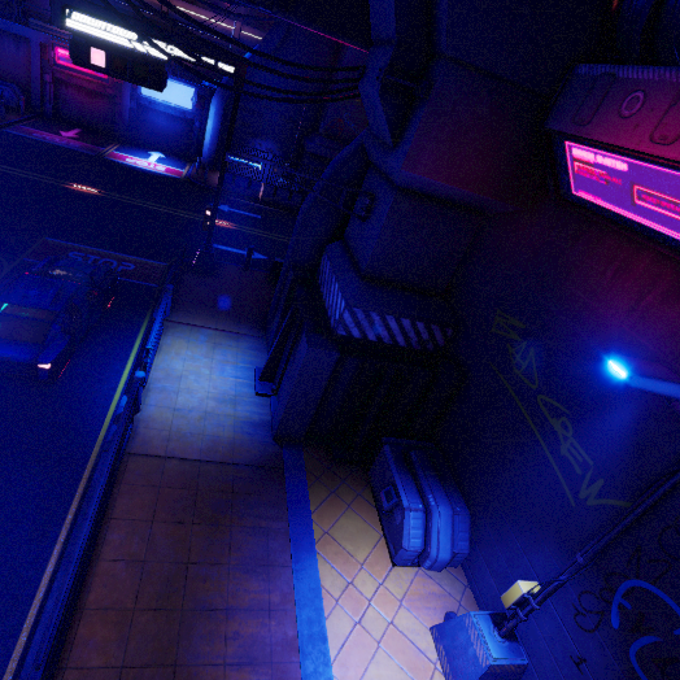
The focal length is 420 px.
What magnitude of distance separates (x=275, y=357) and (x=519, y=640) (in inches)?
291

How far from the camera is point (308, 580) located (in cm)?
758

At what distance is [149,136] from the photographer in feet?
91.4

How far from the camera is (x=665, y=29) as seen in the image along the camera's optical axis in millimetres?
5802

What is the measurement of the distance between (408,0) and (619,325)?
19.9ft

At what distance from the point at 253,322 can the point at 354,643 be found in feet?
30.2

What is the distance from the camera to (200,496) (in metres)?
8.10

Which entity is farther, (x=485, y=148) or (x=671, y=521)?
(x=485, y=148)

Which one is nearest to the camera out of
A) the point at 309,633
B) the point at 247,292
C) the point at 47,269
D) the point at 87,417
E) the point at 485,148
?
the point at 309,633

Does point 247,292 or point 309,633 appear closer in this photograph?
point 309,633

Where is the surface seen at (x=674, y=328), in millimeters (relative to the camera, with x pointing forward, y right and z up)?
(5953, 4484, 173)

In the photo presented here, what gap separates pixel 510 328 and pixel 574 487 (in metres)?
3.14

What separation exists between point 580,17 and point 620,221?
321 centimetres

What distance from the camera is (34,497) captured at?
7120mm

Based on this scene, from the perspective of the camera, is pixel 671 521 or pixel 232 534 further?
pixel 232 534

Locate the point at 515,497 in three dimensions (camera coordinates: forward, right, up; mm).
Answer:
(7994, 3164, -2845)

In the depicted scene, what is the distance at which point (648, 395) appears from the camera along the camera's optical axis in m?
6.14

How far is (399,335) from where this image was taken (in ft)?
31.0

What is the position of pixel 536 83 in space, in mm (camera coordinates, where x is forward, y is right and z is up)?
(6889, 3223, 4254)

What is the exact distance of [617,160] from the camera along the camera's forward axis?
6.14m

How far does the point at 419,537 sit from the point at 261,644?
127 inches

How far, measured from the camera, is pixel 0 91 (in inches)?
900

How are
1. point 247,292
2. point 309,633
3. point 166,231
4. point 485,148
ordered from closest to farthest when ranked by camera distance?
point 309,633
point 485,148
point 247,292
point 166,231
